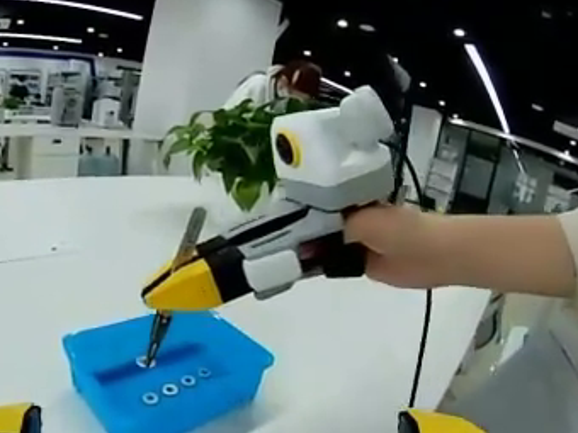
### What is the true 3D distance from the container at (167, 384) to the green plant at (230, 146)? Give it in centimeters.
55.7

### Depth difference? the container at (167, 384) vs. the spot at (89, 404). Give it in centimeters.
6.8

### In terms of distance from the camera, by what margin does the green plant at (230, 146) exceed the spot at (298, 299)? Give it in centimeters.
19.3

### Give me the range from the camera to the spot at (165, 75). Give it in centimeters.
301.2

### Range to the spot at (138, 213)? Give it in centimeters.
81.6

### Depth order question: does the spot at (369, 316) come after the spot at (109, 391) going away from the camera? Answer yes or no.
Yes.

